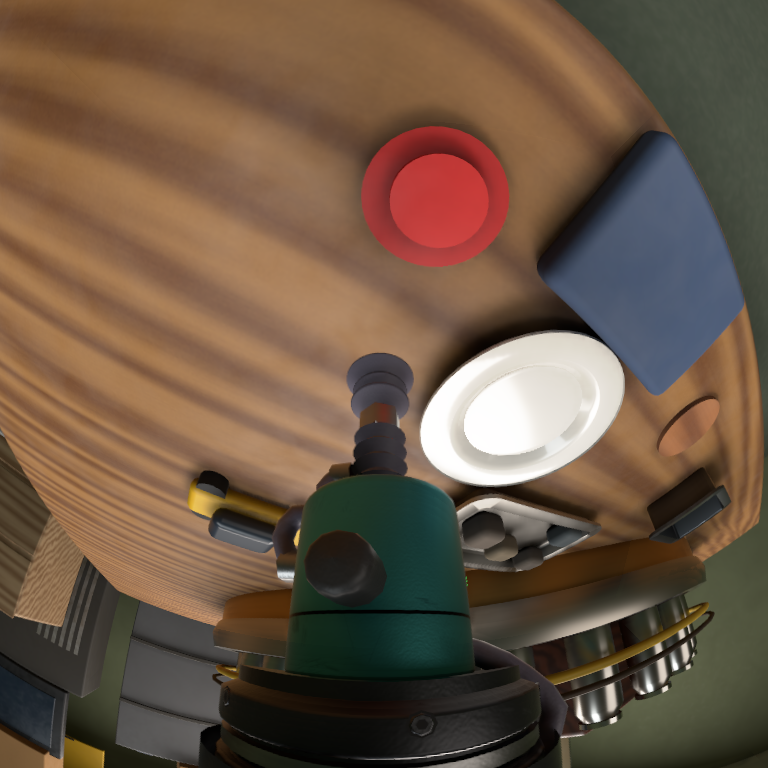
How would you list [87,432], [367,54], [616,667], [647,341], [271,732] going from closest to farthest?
[271,732] → [367,54] → [647,341] → [87,432] → [616,667]

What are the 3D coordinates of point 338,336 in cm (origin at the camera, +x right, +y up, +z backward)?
(-2.3, 2.4, -17.0)

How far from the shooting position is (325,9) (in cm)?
6.8

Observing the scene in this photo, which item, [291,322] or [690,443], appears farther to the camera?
[690,443]

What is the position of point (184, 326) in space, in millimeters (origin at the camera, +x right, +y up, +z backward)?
(-111, 32, -163)

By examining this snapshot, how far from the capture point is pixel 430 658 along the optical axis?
1.68 inches

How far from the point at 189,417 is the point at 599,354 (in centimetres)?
26.7

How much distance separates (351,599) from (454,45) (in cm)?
17.0

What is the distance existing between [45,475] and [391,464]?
0.568 metres

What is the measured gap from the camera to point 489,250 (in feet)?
0.457

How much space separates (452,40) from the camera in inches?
3.07

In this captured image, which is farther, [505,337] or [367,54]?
[505,337]

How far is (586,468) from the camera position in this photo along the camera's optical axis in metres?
0.259

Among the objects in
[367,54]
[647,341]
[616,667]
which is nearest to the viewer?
[367,54]

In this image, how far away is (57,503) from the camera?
1.234ft

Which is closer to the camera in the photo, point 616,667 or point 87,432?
point 87,432

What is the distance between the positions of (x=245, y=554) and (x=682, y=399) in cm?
52.8

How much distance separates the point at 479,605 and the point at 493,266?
1.452ft

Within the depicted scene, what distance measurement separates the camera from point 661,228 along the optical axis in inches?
4.05

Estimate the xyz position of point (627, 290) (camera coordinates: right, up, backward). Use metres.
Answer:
(0.114, 0.044, -0.125)

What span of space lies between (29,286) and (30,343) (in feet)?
0.199

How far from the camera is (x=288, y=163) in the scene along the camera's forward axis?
11.3 cm

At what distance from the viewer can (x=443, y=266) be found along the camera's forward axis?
0.450ft
